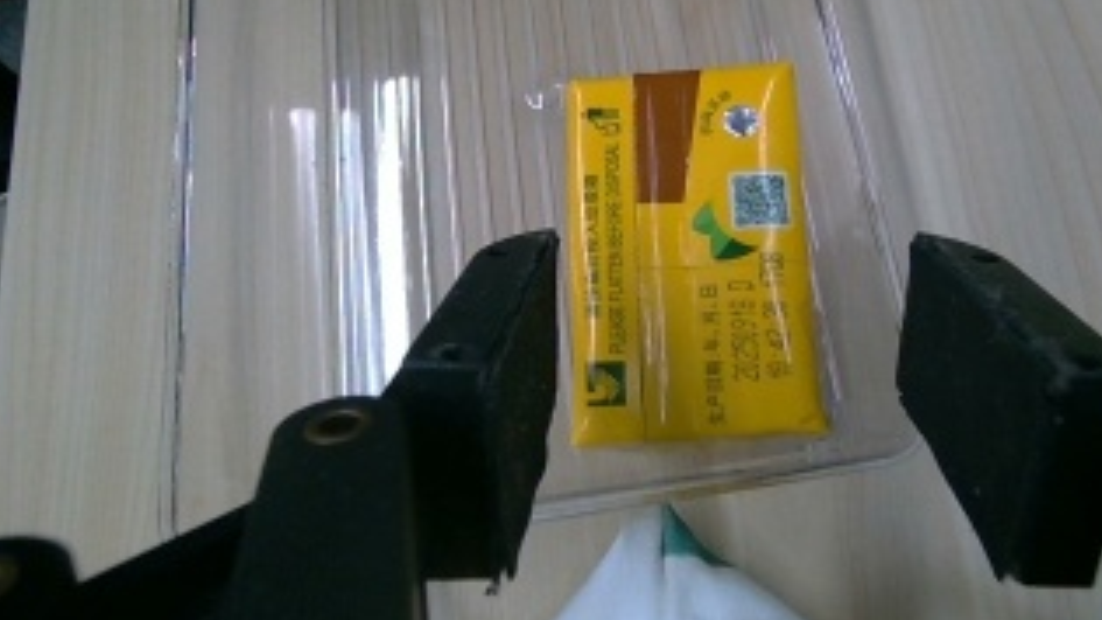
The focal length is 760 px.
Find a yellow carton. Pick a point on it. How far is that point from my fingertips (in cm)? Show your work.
Where the fingertips would meet: at (716, 275), depth ≈ 11.2 cm
Yellow carton: at (690, 274), depth ≈ 12.2 cm
Forward = object depth − fingertip depth = 12.2 − 11.2 = 1.0 cm
Right of the fingertips ≈ -0.3 cm
Down from the fingertips ≈ 0.1 cm
Straight-line distance = √(forward² + right² + down²) = √(1.0² + (-0.3)² + 0.1²) = 1.0 cm
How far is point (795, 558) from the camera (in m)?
0.215
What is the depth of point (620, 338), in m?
0.120
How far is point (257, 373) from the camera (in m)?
0.237
